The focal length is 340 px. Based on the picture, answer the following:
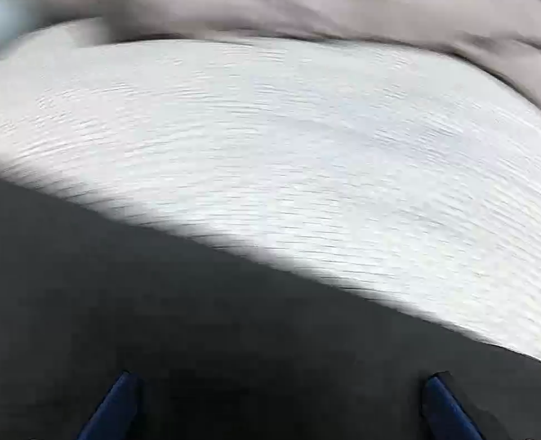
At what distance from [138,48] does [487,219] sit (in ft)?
1.060

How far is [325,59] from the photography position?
0.281 meters

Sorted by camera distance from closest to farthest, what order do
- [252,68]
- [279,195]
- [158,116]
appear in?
[279,195] < [158,116] < [252,68]

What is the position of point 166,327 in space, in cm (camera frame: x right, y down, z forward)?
(-4.3, 4.4, 13.2)

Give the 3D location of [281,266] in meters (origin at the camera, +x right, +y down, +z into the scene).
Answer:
(0.005, 0.020, 0.143)

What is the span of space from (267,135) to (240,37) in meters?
0.171

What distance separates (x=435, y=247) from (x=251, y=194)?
0.308 feet

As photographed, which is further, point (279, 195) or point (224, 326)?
point (279, 195)

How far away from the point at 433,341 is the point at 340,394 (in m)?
0.045

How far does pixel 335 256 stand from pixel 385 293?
2.7 cm

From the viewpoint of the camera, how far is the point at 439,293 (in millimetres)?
135

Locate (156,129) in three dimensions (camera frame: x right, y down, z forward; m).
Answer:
(-0.071, -0.058, 0.201)

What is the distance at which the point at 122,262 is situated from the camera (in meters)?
0.149

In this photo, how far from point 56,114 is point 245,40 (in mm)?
184

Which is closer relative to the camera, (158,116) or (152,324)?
(152,324)

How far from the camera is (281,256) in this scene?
0.481ft

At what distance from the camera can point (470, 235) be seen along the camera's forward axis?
0.525ft

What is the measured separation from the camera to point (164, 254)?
15.0 centimetres

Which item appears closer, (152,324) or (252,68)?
(152,324)

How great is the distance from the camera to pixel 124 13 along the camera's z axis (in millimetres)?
300

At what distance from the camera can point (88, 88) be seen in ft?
0.781

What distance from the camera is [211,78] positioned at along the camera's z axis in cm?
24.4

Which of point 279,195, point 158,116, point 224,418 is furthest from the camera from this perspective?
point 158,116
